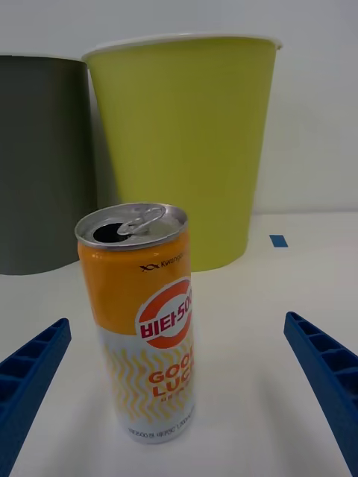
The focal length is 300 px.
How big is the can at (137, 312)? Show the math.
Actual size: about 13.7 cm
Endpoints: (129, 203), (148, 442)
Size in pixels = sqrt((148 - 129)^2 + (442 - 203)^2) = 240 px
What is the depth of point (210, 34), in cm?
22.2
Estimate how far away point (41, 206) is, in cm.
32.8
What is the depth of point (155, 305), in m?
0.126
